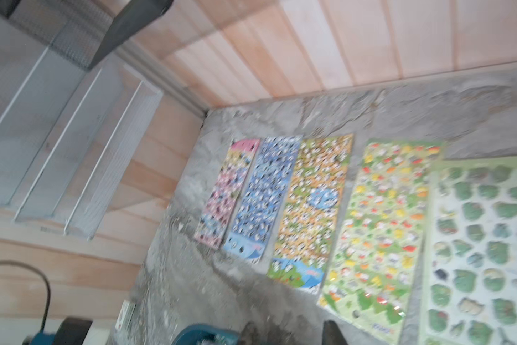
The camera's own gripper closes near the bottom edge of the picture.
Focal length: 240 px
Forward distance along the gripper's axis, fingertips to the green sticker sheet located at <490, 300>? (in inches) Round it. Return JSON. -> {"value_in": 4}
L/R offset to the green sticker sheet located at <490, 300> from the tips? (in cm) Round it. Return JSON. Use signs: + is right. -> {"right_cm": 18}
